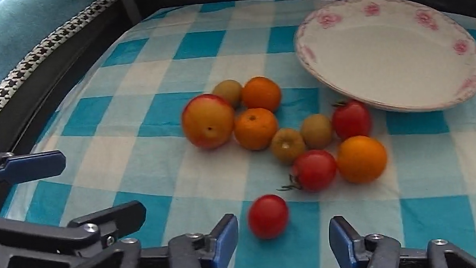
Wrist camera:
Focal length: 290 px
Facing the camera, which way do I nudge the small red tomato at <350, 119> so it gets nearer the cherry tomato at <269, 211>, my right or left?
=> right
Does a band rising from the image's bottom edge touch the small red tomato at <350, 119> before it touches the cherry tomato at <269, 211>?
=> no
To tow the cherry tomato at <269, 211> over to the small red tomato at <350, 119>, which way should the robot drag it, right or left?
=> right
